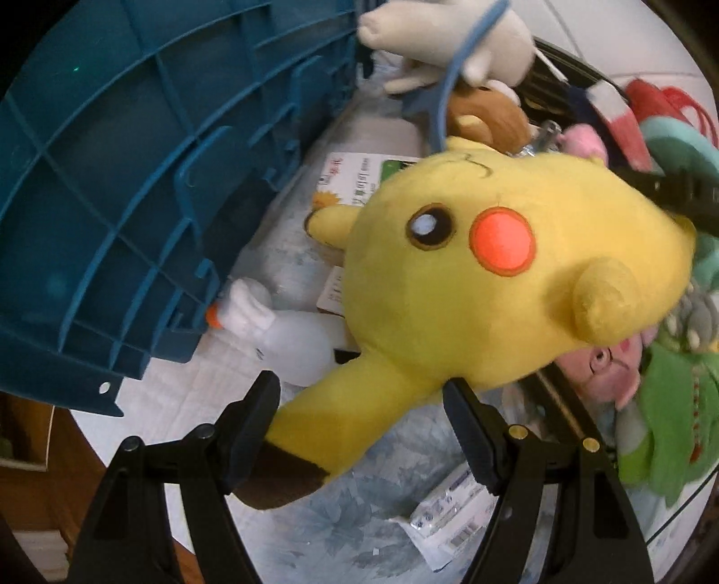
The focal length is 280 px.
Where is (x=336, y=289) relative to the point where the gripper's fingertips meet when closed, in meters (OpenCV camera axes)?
(-0.018, -0.045, 0.093)

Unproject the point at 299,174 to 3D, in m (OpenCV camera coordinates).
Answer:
(-0.069, -0.151, 0.295)

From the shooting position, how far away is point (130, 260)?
0.093 metres

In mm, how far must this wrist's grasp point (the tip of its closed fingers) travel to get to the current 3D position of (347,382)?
13

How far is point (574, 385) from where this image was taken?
0.558ft

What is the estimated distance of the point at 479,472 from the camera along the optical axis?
0.228ft

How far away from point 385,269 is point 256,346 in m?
0.113

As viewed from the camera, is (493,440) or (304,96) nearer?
(493,440)

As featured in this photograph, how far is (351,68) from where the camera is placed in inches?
8.34

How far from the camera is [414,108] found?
11.83 inches

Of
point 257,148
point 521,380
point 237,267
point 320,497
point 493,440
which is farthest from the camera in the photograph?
point 237,267

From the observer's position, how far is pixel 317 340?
168 mm

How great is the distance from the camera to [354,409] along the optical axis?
0.365 ft

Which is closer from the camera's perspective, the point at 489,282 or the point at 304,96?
the point at 489,282

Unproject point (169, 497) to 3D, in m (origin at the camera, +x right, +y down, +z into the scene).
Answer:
(-0.186, 0.192, 0.171)

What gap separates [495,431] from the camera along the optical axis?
0.072 metres

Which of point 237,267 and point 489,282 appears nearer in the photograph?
point 489,282

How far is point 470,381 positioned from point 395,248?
67 millimetres

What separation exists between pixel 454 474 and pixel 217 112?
0.272m

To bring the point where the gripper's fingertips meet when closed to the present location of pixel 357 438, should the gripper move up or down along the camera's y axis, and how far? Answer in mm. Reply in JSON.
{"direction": "down", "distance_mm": 23}

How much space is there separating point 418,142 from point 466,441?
35.5 centimetres

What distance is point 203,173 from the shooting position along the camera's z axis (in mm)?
115

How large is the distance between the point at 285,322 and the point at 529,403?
0.696 feet

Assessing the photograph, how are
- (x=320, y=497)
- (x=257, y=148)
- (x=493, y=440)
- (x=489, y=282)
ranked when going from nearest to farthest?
(x=493, y=440), (x=489, y=282), (x=257, y=148), (x=320, y=497)

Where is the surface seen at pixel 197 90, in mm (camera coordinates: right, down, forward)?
(-77, -101, 85)

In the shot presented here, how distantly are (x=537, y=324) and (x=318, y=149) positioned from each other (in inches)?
12.79

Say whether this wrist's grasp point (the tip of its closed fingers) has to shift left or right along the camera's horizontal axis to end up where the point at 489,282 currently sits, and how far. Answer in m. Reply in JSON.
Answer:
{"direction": "right", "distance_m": 0.049}
